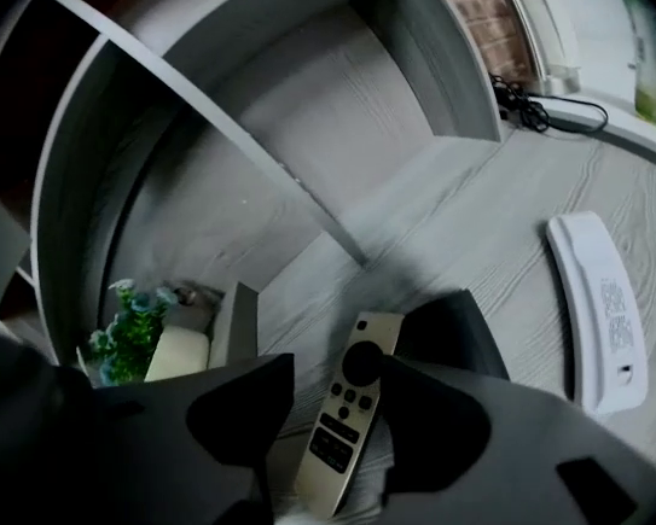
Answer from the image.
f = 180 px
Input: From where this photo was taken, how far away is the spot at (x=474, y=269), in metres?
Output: 0.121 m
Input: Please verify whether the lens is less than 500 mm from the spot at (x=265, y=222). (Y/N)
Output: Y
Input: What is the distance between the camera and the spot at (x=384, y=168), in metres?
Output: 0.287 m
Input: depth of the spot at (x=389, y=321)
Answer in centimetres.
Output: 12.9 cm
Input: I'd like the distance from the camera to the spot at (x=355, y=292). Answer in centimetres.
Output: 19.2 cm
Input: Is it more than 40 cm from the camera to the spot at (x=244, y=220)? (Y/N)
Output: N
